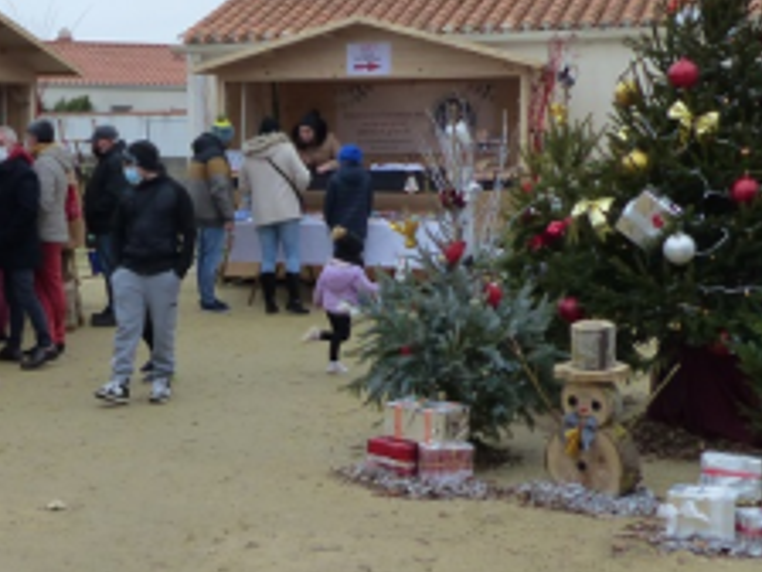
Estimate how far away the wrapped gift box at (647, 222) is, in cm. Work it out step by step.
Opposite edges: (665, 196), (633, 243)
True size ≈ 27.6 cm
Apparent size = √((665 - 633)² + (243 - 196)²) = 57 px
Focal length ≈ 1400 px
Depth = focal length · true size / apparent size = 1400 · 27.6 / 57 = 677.9 cm
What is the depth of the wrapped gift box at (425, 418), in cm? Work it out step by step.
Opposite edges: (383, 419), (469, 426)
True size ≈ 40.1 cm
Apparent size = √((469 - 383)² + (426 - 419)²) = 86 px
Depth = focal length · true size / apparent size = 1400 · 40.1 / 86 = 652.8 cm
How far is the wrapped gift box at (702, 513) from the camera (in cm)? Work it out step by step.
Opposite edges: (659, 513), (735, 513)
True size ≈ 29.8 cm
Apparent size = 735 - 659 = 76 px
Depth = focal length · true size / apparent size = 1400 · 29.8 / 76 = 548.9 cm
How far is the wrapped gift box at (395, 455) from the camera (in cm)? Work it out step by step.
Opposite edges: (365, 449), (419, 460)
True size ≈ 25.6 cm
Apparent size = √((419 - 365)² + (460 - 449)²) = 55 px
Depth = focal length · true size / apparent size = 1400 · 25.6 / 55 = 651.6 cm
